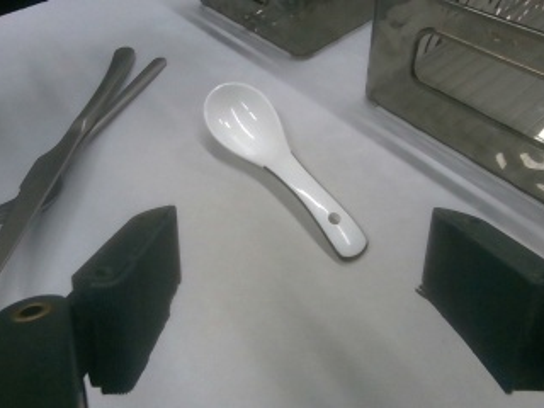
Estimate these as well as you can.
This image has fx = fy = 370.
which one is more distant point (26, 230) or point (352, 374) Point (26, 230)
Depth to the spoon @ (277, 162), please. 0.209 m
Estimate depth: point (534, 141). 0.170 m
